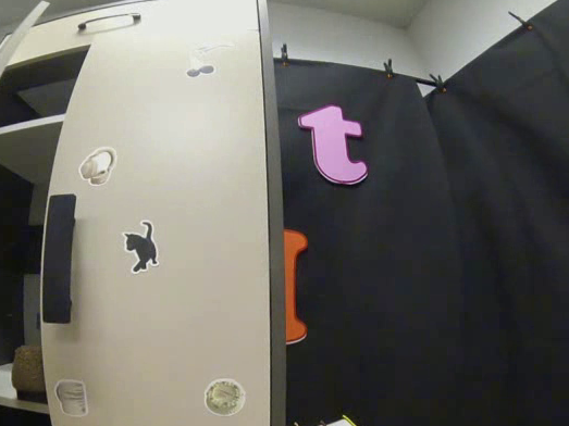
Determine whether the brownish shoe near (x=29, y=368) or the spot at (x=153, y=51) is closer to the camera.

the brownish shoe near (x=29, y=368)

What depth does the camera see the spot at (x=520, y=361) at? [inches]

about 24.4 in

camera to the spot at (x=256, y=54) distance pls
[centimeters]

about 46.0 cm

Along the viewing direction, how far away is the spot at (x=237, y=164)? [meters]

about 0.385 m

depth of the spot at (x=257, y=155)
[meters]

about 0.395 m

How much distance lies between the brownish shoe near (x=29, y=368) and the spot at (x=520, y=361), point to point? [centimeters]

about 97.2 cm

